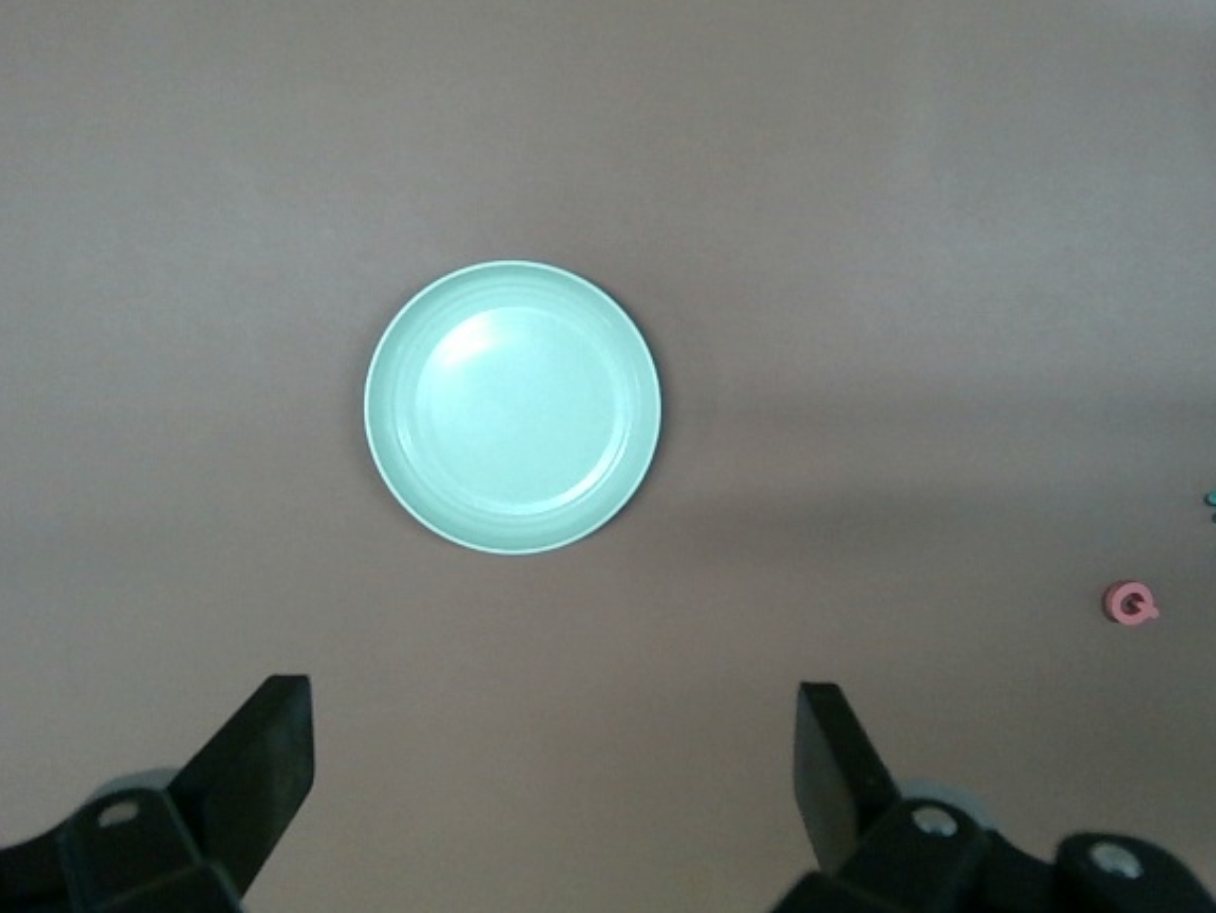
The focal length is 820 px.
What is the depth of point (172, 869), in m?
0.090
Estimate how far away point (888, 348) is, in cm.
59.1
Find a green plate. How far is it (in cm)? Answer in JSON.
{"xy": [513, 407], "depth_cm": 57.5}
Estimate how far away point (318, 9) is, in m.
0.547
